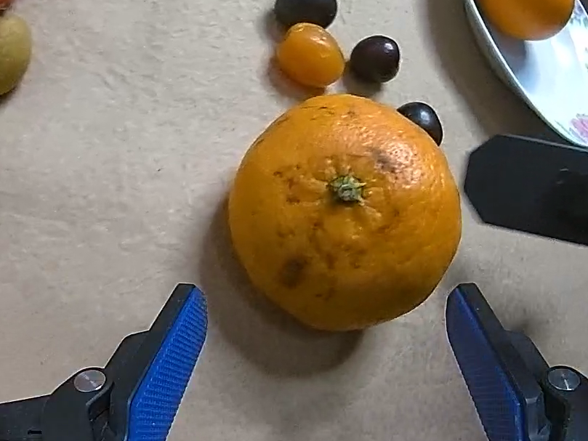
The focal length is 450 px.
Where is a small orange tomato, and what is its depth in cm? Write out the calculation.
Pixel: (311, 54)
Edges: (285, 34), (333, 82)
Apparent size = √((333 − 285)² + (82 − 34)²) = 68 px
Physical size ≈ 2.8 cm
Distance from the camera = focal length × physical size / apparent size = 450 × 2.8 / 68 = 18.5 cm
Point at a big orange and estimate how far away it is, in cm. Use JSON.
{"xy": [344, 212], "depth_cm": 11.7}
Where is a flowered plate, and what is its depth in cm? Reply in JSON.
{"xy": [562, 85], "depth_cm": 29.6}
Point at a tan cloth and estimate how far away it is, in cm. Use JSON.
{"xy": [60, 201], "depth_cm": 12.5}
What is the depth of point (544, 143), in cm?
8.3
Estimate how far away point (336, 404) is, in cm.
15.3
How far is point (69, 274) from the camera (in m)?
0.120
